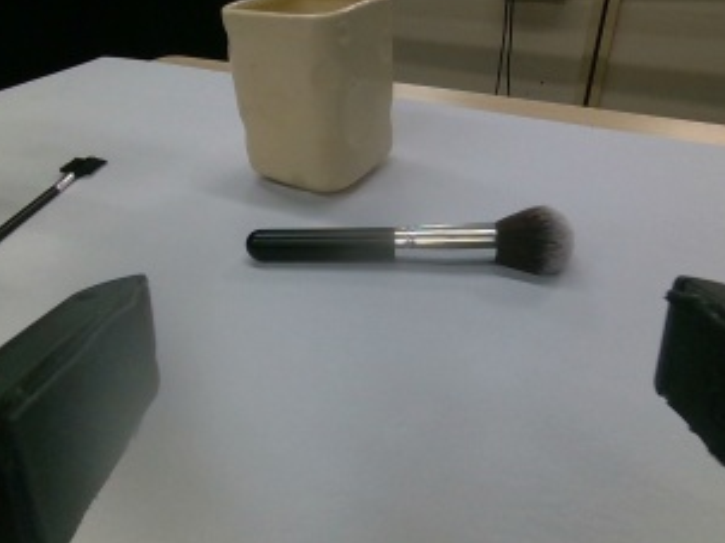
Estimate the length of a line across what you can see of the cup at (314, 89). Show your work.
True size ~ 9.6 cm
Opposite edges: (235, 89), (391, 89)
Apparent size = 391 - 235 = 156 px
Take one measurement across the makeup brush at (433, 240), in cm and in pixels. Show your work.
True size ~ 16.1 cm
Opposite edges: (247, 240), (570, 240)
Apparent size = 570 - 247 = 323 px
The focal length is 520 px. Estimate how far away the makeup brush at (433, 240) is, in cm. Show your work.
Depth = focal length * true size / apparent size = 520 * 16.1 / 323 = 25.9 cm
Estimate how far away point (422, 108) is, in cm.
44.8
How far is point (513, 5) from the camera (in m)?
1.368
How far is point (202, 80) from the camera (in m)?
0.553
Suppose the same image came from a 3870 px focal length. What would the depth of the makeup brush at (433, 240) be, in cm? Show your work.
Depth = focal length * true size / apparent size = 3870 * 16.1 / 323 = 192.9 cm
